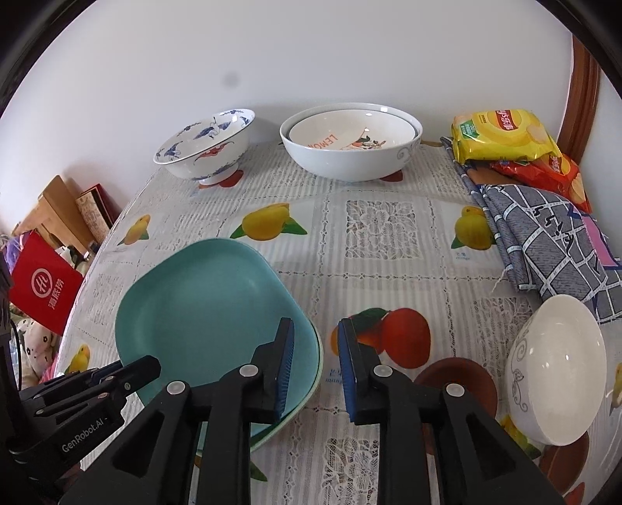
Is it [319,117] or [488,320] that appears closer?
[488,320]

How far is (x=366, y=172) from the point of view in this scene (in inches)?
10.20

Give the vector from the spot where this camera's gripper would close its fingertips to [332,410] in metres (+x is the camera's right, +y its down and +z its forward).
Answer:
(0.011, 0.073, 0.027)

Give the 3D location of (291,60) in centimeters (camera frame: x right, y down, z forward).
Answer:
(-4.2, -34.9, 29.6)

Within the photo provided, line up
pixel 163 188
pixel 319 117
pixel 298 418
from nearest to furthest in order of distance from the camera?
pixel 298 418, pixel 319 117, pixel 163 188

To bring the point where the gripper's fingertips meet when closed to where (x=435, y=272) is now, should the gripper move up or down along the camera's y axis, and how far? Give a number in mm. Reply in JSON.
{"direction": "up", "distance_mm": 29}

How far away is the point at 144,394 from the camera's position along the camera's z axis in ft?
0.38

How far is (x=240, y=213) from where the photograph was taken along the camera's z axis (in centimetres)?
28.7

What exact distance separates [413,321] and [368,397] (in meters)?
0.14

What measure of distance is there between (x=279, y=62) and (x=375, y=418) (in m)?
0.47

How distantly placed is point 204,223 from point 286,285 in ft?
0.52

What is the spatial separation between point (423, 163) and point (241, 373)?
1.210 feet

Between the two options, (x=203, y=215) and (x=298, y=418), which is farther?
(x=203, y=215)

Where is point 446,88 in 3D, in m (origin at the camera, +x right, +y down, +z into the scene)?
(0.235, -0.318, 0.294)

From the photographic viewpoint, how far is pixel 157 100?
0.34 meters

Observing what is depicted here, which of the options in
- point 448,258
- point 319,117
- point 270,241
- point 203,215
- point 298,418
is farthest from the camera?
point 319,117

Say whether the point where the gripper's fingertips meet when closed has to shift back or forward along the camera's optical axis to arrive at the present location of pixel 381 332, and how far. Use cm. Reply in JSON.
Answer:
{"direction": "forward", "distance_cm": 5.8}

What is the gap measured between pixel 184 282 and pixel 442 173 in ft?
1.17

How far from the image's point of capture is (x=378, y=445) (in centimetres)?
13.5

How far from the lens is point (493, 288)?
0.625ft

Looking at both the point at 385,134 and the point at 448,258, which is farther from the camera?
the point at 385,134

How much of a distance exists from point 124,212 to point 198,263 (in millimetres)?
357

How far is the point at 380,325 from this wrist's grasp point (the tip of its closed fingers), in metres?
0.08

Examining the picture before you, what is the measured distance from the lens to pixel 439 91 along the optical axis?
30.2cm

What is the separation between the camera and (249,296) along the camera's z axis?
0.18 m

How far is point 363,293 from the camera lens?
0.691 feet

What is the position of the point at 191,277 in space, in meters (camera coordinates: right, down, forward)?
(-0.104, 0.010, 0.181)
